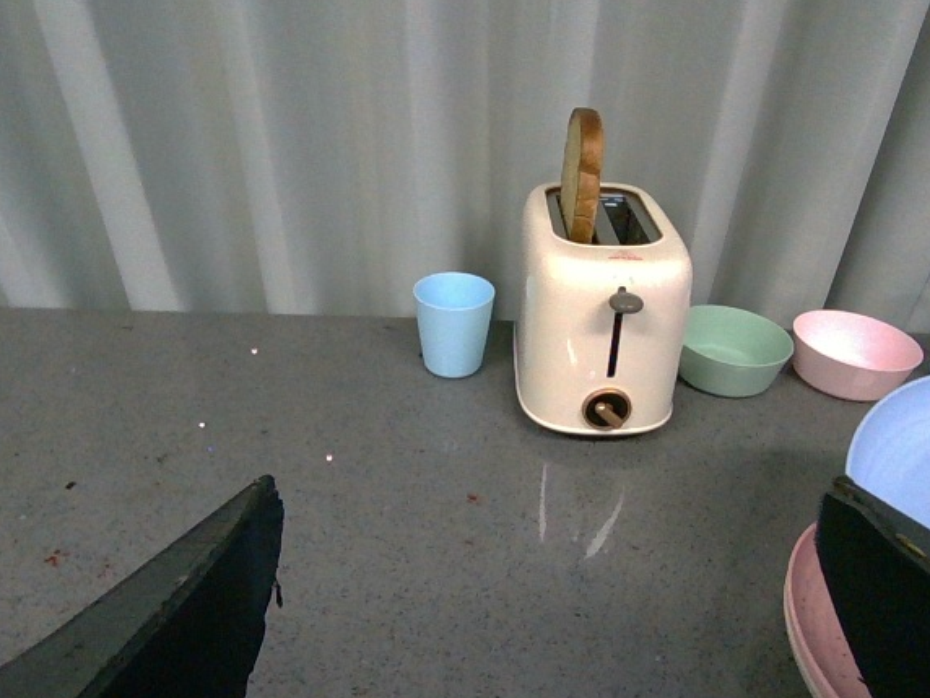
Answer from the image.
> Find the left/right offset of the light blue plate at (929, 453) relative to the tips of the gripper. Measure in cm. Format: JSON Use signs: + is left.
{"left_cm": -23.5}
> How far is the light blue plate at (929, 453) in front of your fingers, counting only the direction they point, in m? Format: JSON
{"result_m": 0.206}
